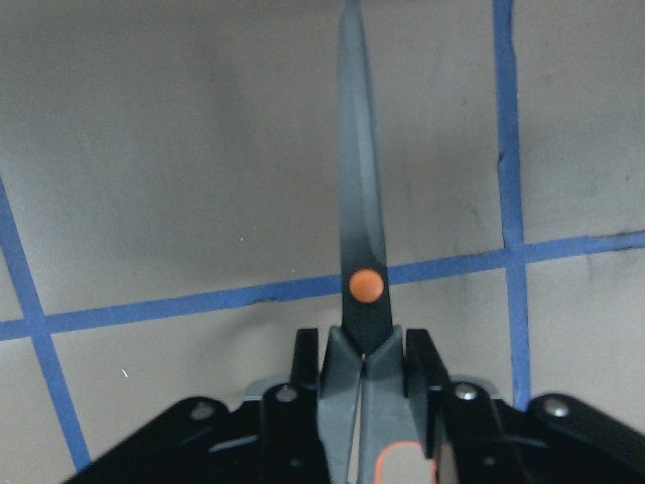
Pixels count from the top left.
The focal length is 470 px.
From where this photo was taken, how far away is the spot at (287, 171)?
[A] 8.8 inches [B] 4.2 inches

A

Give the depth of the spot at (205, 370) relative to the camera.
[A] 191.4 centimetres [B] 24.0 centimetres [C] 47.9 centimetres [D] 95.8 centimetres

B

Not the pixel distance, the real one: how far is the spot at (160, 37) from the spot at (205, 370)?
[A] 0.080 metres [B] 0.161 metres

B

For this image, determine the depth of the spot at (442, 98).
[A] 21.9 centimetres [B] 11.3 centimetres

A

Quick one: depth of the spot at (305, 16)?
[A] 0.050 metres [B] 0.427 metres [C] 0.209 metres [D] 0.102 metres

C

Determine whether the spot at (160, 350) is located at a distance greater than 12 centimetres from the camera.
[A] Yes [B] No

A

